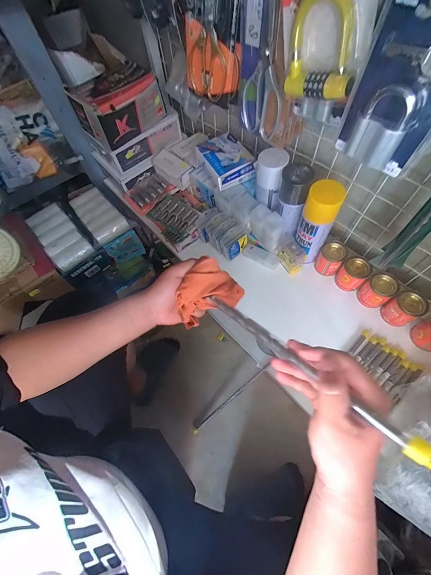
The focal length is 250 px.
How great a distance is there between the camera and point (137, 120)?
24.33 inches

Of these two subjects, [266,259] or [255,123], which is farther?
[266,259]

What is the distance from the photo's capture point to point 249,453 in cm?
73.8

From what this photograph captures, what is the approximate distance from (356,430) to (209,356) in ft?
2.34

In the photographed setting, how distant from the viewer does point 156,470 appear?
1.498 ft

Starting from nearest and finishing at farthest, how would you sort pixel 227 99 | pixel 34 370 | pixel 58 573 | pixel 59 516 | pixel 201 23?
pixel 58 573, pixel 59 516, pixel 34 370, pixel 201 23, pixel 227 99

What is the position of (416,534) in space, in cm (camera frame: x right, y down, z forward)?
(48.8, 60.1, 59.8)

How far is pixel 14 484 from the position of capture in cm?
22.9

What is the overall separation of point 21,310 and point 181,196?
0.51 metres

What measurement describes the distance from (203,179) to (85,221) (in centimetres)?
34.4

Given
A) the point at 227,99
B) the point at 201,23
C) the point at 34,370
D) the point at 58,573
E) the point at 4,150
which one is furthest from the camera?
the point at 4,150

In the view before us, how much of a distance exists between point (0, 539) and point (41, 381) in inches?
8.35

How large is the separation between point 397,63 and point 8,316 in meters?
0.80

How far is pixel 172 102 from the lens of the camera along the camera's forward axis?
2.556 feet

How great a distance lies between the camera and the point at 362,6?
0.769ft

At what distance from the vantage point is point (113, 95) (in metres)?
0.57

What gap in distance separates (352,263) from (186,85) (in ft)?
1.77

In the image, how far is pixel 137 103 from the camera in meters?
0.59

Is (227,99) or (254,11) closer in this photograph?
(254,11)

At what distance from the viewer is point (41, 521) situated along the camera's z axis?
0.23 m

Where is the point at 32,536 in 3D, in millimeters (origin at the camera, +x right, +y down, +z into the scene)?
(-158, 214, 212)

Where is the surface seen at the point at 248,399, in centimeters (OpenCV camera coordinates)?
(11.1, 37.3, 82.0)
